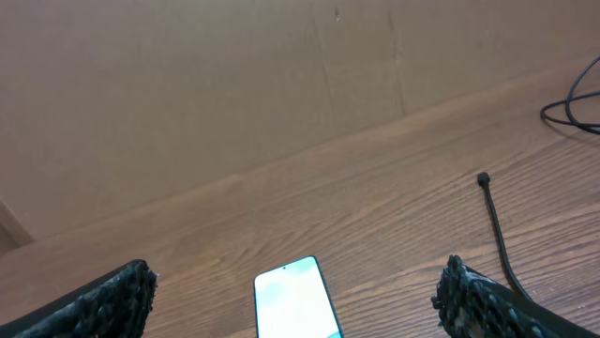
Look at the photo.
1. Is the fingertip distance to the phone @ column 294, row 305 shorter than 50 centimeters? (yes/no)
Yes.
